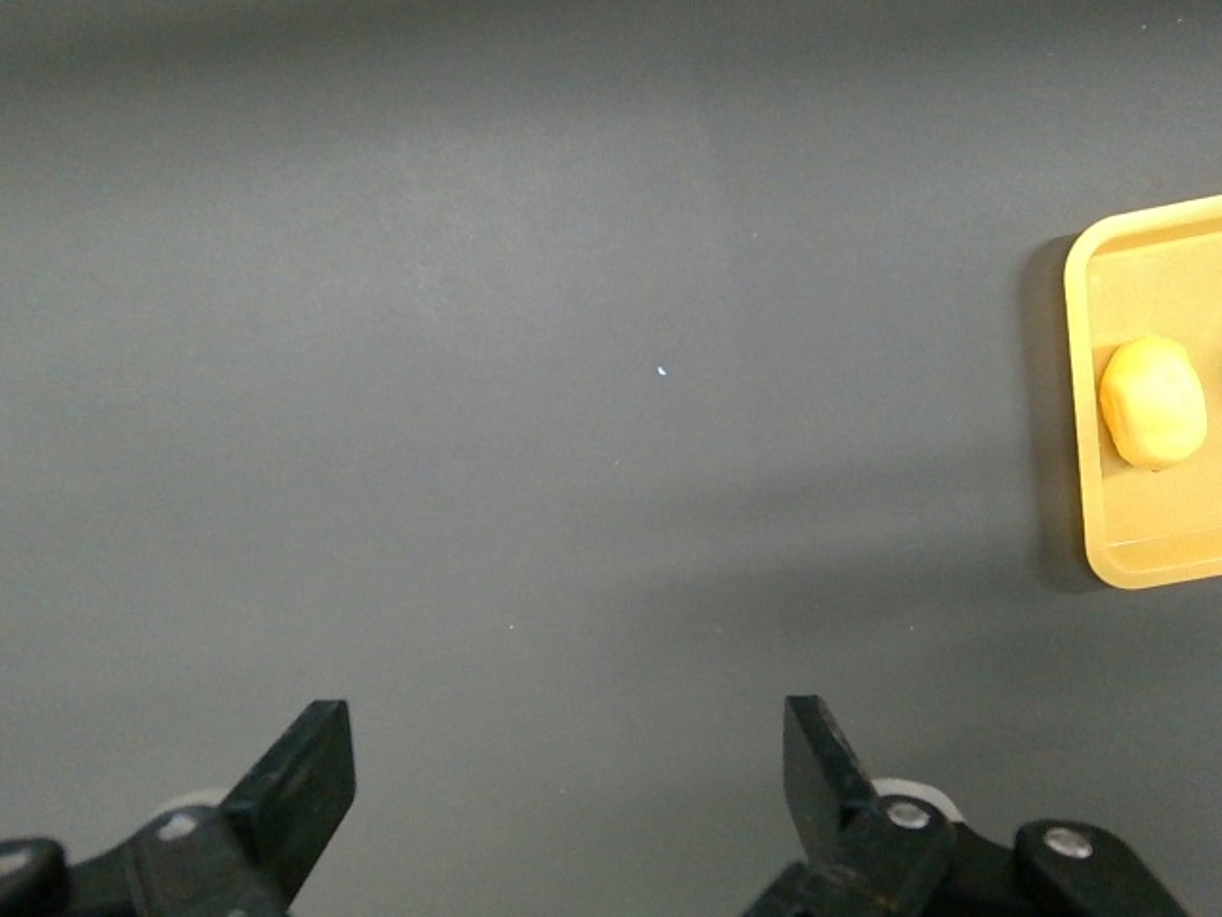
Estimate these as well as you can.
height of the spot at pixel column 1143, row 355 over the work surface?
0.036 meters

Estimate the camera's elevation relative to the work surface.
0.538 meters

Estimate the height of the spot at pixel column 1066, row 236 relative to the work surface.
0.000 meters

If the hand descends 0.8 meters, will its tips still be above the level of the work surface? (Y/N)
N

